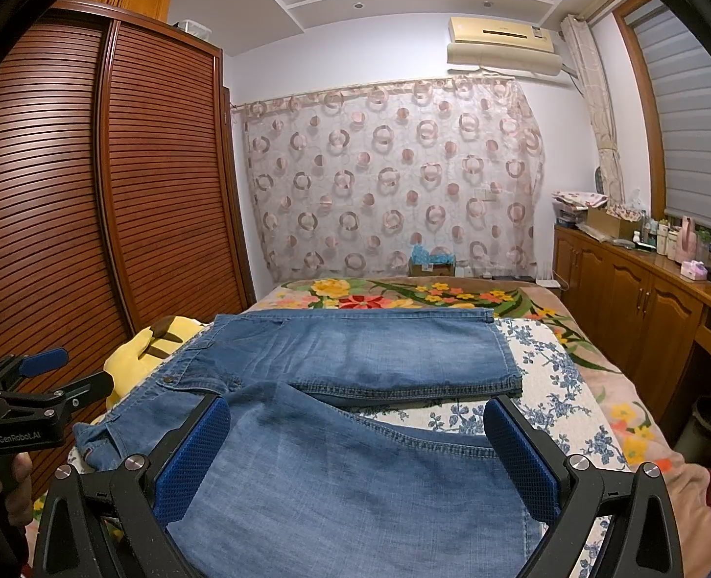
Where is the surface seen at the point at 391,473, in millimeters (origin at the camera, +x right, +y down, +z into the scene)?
(30, 153, 221)

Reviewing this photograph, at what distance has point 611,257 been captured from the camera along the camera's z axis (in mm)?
1170

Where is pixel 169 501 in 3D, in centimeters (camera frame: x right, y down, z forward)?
(-5.2, 5.7, 5.7)

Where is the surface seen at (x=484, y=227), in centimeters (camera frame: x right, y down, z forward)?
(88.5, -43.8, 195.2)

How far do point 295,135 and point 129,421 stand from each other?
217.5cm

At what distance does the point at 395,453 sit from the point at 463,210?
1.995 metres

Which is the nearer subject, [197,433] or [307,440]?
[197,433]

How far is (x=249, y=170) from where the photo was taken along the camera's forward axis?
215.7cm

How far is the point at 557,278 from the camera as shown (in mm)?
1867

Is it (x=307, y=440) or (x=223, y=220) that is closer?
(x=307, y=440)

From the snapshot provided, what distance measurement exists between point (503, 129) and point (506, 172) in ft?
1.047

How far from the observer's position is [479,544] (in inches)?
5.75

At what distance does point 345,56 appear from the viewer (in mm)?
1771

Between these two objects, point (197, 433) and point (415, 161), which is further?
point (415, 161)

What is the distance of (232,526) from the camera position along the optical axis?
0.160 meters

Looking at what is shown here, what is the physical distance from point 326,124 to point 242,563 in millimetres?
2284

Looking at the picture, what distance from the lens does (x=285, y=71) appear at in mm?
1882

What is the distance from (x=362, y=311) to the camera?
0.532 meters

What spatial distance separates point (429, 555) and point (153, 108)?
1329 millimetres

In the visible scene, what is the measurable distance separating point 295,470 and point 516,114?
229.9cm

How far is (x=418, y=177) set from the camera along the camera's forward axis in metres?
1.973

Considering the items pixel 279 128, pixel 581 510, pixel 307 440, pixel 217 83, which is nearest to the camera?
pixel 581 510

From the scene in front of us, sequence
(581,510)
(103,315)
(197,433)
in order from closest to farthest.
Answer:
(581,510)
(197,433)
(103,315)
